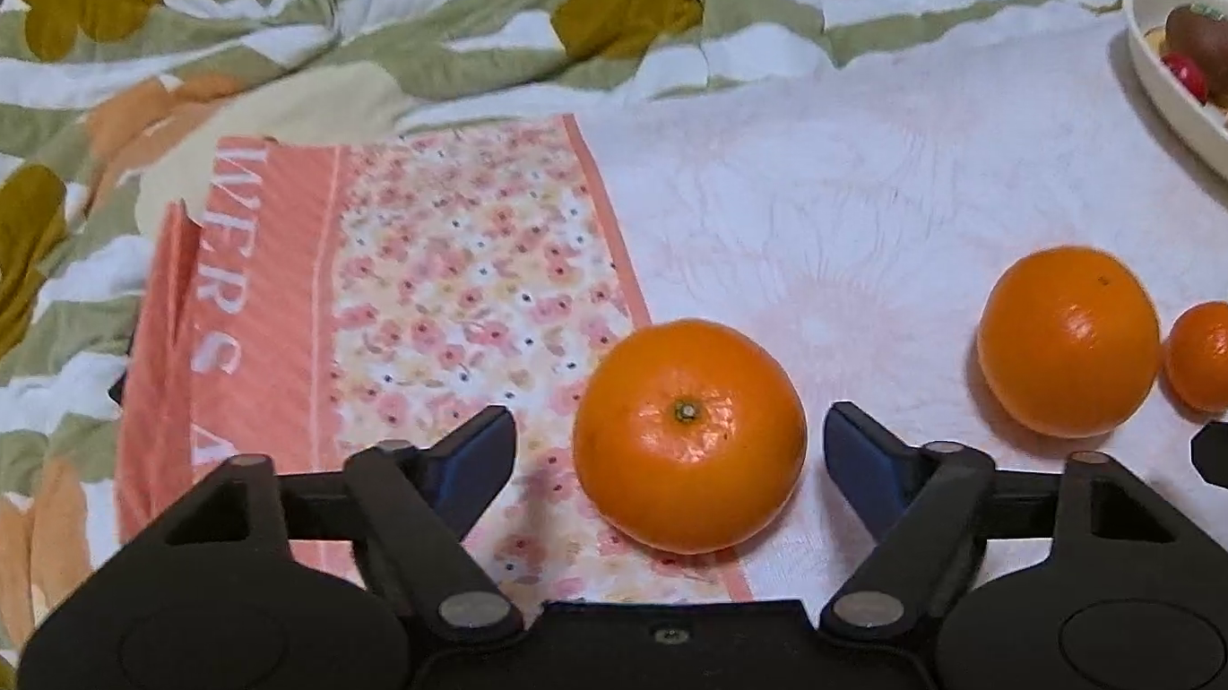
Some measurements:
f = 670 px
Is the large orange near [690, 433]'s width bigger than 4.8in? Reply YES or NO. NO
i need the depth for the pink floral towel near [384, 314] 21.8cm
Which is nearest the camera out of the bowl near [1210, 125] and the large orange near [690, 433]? the large orange
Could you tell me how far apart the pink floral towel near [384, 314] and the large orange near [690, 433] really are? 12.8cm
